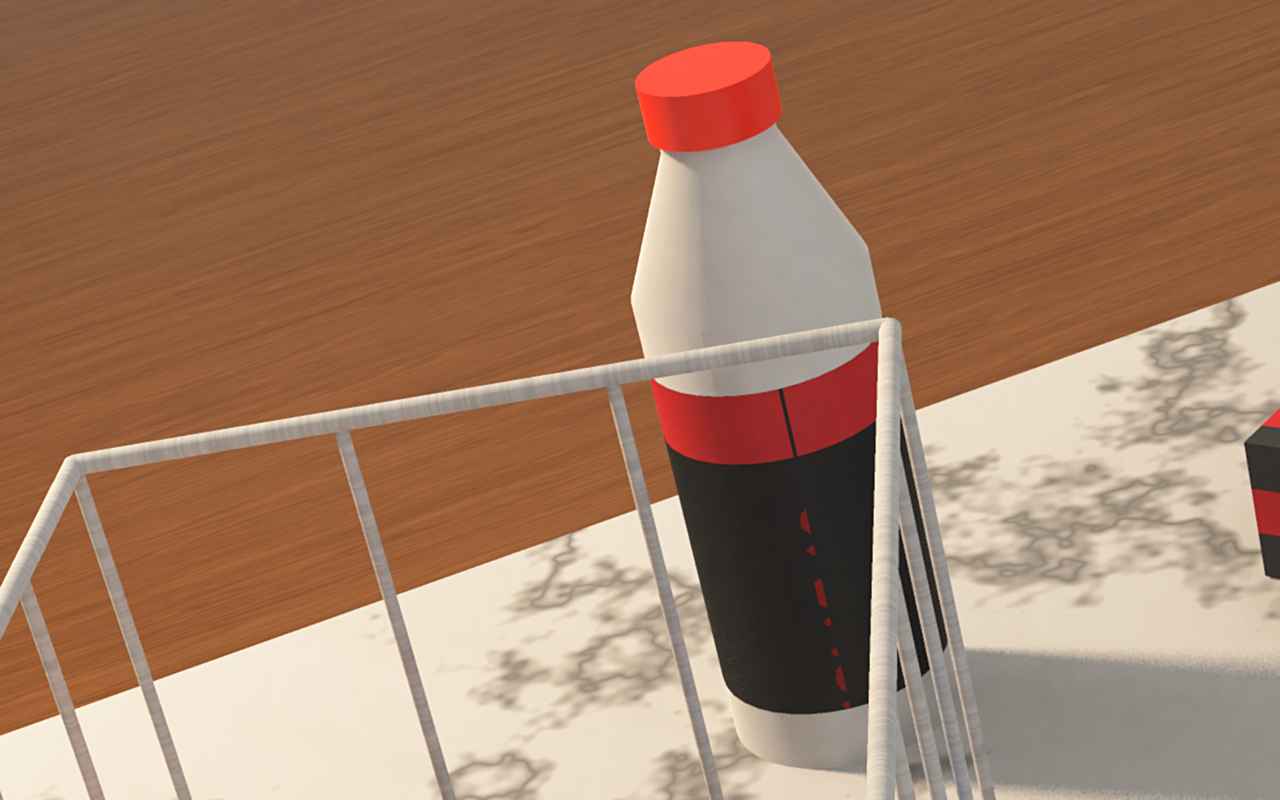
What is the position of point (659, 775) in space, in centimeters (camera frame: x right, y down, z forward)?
(0.5, 8.8, 77.3)

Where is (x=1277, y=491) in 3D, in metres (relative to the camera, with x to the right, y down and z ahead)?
(0.151, 0.022, 0.777)

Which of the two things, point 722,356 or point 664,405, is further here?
point 664,405

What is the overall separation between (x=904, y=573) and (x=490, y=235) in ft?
7.05

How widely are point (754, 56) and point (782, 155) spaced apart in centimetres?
2.2

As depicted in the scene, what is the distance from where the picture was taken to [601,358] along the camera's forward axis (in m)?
2.59

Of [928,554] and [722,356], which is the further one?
[928,554]

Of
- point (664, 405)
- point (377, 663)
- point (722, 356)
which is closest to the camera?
point (722, 356)

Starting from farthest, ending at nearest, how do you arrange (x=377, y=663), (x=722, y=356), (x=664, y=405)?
(x=377, y=663)
(x=664, y=405)
(x=722, y=356)

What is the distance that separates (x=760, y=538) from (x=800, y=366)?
0.04m

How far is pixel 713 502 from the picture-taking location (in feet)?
2.42

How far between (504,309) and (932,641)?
208.5cm

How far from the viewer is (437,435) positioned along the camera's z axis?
2533mm

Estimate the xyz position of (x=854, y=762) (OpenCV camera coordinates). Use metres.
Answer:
(0.049, 0.084, 0.758)

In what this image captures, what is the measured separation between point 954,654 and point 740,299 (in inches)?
3.51

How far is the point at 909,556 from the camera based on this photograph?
64.2 centimetres

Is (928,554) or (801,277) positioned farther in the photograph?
(928,554)

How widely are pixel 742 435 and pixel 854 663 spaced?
6.3 centimetres

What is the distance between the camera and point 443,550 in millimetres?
2357

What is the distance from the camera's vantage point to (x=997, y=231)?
2645 millimetres

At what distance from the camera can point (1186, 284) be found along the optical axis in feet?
8.13

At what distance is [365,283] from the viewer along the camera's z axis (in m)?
2.84

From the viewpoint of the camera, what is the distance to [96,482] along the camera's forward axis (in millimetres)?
2596
